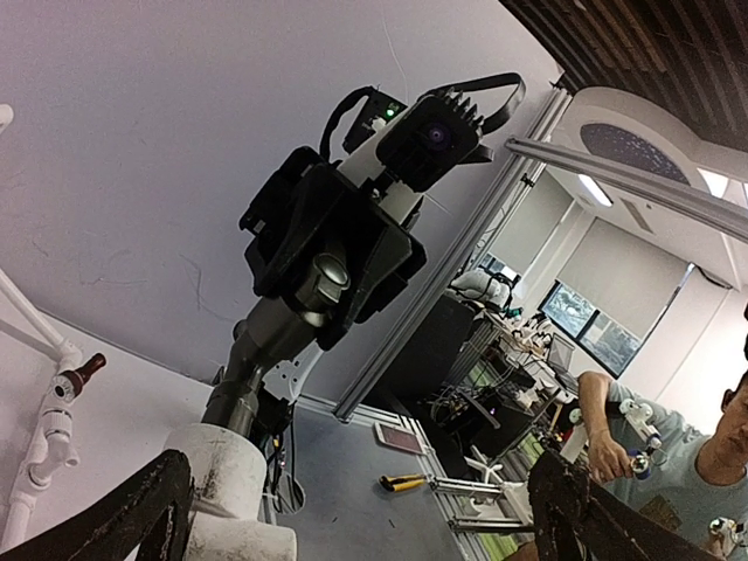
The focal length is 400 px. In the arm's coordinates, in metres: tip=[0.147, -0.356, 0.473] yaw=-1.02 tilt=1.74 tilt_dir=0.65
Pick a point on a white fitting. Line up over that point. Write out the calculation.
White fitting: at (229, 468)
Where the gripper would land: below the picture
Error right in the picture ≈ -0.031 m
Error up in the picture ≈ 0.015 m
Picture right, in the arm's axes = (cos(yaw), sin(yaw)) = (cos(-1.02), sin(-1.02)) = (0.523, -0.852)
Picture up, in the arm's axes = (-sin(yaw), cos(yaw)) = (0.852, 0.523)
Move = error right × picture right + error up × picture up = -0.031 × (0.523, -0.852) + 0.015 × (0.852, 0.523) = (-0.003, 0.034) m
Goal = tip + move = (0.147, -0.356) + (-0.003, 0.034) = (0.144, -0.322) m
Length of the move = √((-0.003)² + 0.034²) = 0.034 m
Already lined up (within 0.02 m)? 0.034 ≥ 0.02, so no
